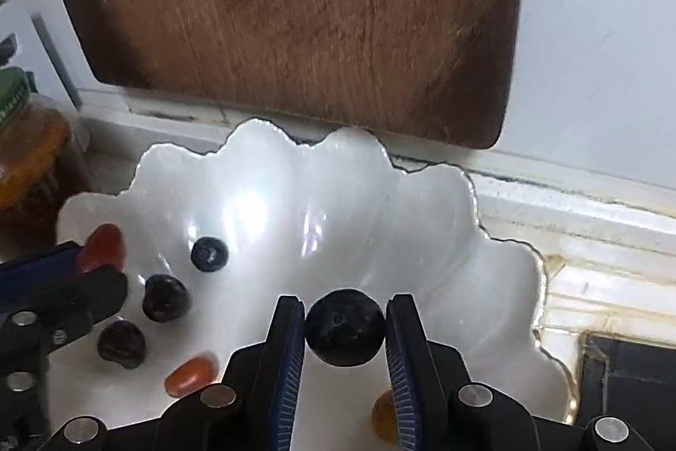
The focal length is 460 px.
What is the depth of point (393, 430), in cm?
18.6
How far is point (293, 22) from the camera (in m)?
0.193
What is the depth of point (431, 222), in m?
0.236
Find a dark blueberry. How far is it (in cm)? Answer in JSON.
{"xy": [343, 329], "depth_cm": 11.8}
